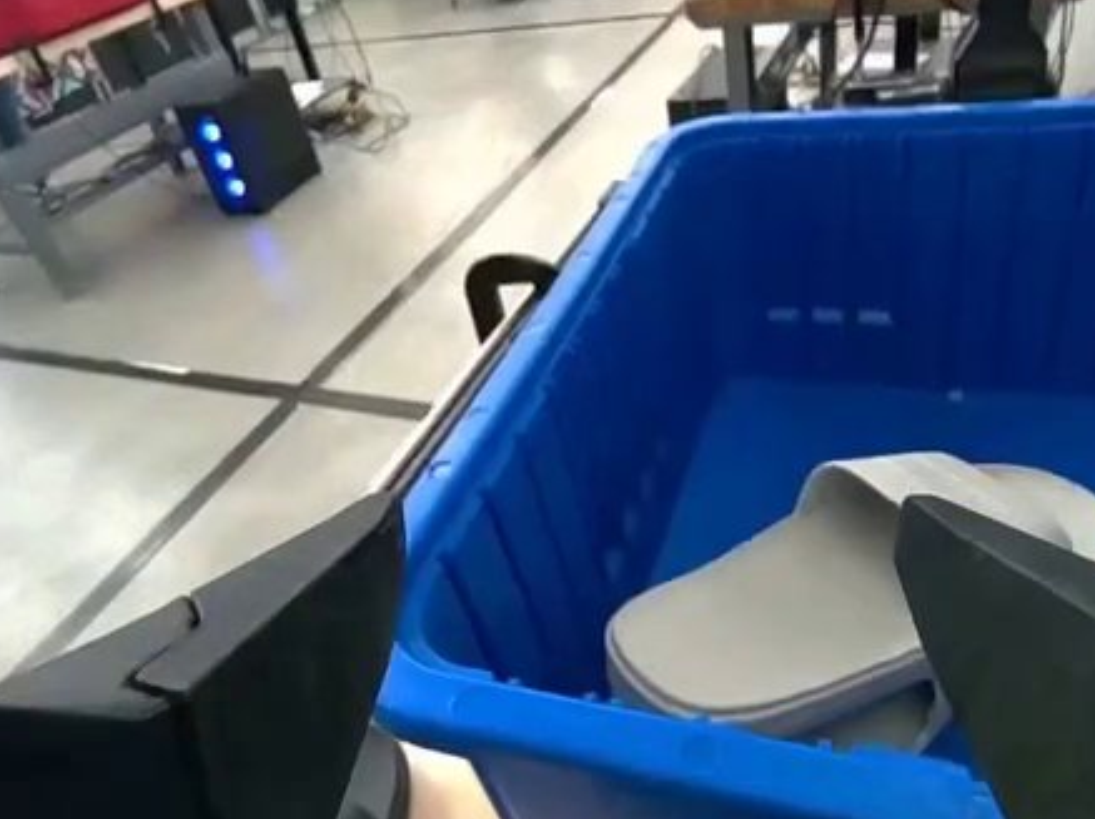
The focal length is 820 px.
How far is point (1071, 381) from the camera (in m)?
0.52
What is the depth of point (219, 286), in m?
3.07
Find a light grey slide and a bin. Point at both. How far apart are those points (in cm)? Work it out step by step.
Light grey slide: pixel (768, 644), depth: about 32.1 cm
Bin: pixel (1061, 286), depth: about 49.0 cm
Offset across the image: about 27.1 cm
Depth offset = 49.0 - 32.1 = 16.9 cm
Total distance = sqrt(offset across the image^2 + depth offset^2) = sqrt(27.1^2 + 16.9^2) = 31.9 cm
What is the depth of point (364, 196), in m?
3.52
